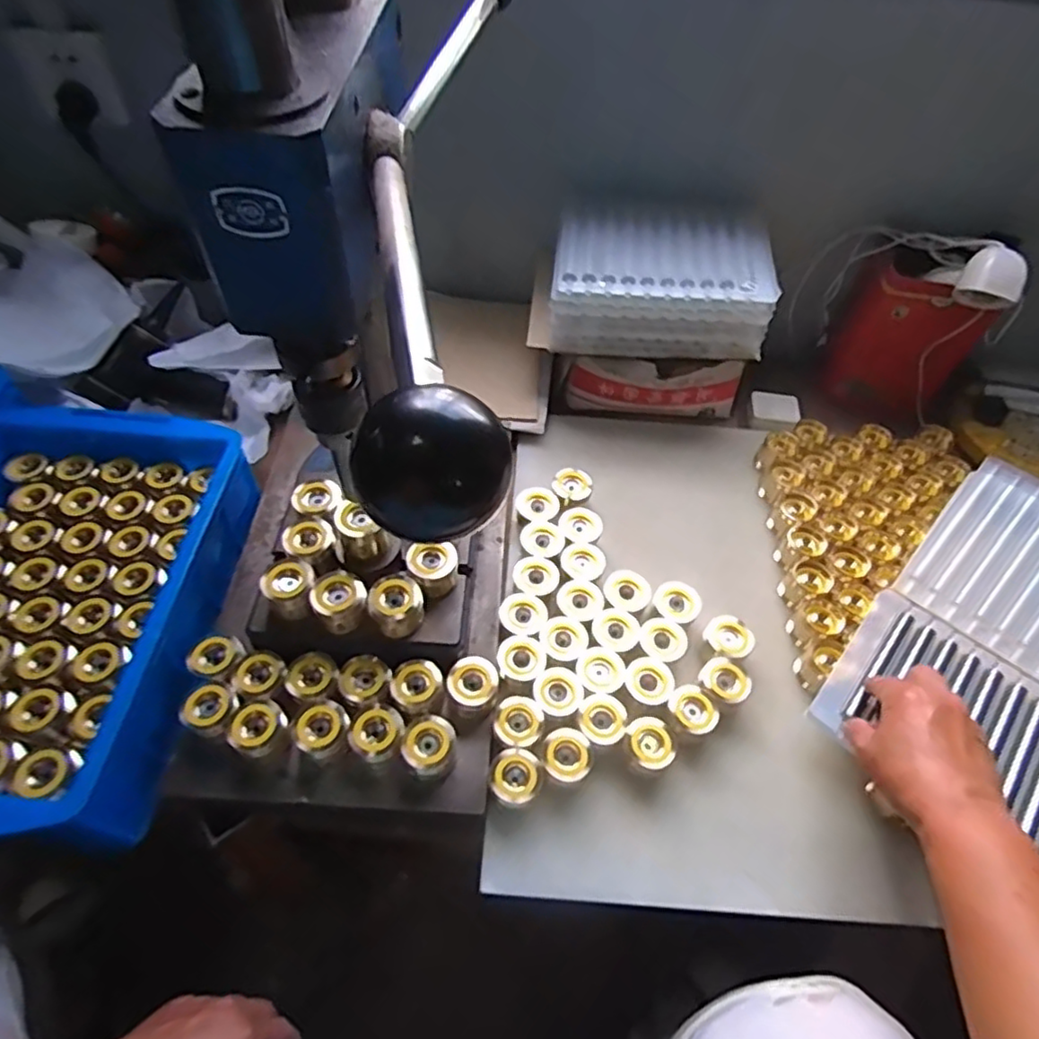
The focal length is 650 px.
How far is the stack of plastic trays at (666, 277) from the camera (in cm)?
71.1
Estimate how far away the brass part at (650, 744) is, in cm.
53.4
